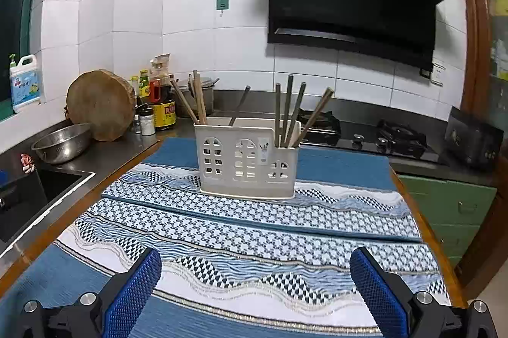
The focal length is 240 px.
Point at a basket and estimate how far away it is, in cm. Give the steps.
Location: (238, 157)
Edges: (198, 157), (297, 159)
Apparent size = √((297 - 198)² + (159 - 157)²) = 99 px
True size ≈ 18.6 cm
Distance = focal length · true size / apparent size = 240 · 18.6 / 99 = 45.1 cm
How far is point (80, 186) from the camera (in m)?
0.52
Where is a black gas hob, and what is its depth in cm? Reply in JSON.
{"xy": [334, 133], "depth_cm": 91.8}
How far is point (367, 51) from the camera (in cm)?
93.1
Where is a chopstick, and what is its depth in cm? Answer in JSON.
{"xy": [327, 96], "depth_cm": 31.5}
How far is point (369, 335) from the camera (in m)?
0.21
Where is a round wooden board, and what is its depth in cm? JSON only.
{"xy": [98, 99], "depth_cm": 74.2}
